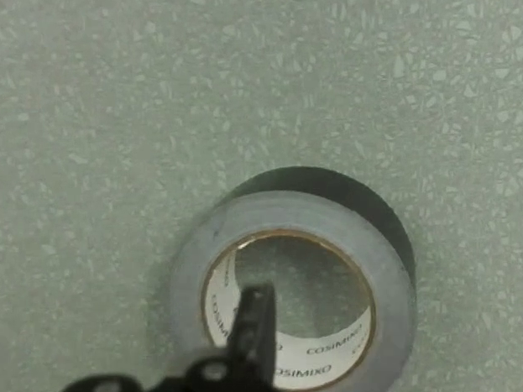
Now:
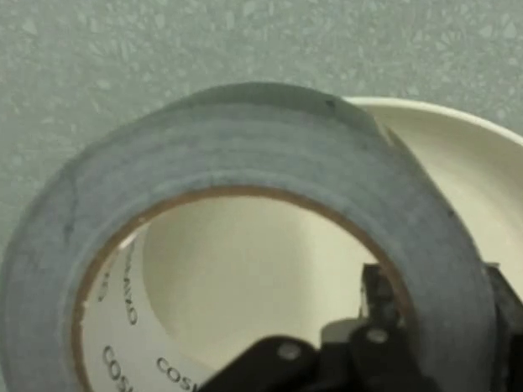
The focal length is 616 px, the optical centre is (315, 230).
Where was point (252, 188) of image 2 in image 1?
moved
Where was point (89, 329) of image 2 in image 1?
moved
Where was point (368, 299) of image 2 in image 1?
on the gripper
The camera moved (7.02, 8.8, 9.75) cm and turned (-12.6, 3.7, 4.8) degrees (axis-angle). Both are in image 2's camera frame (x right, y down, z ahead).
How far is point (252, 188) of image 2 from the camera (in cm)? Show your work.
In image 1: it moved, so can't triangulate
Depth: about 13.1 cm
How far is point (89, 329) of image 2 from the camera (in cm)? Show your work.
In image 1: it moved, so can't triangulate
Depth: about 15.1 cm
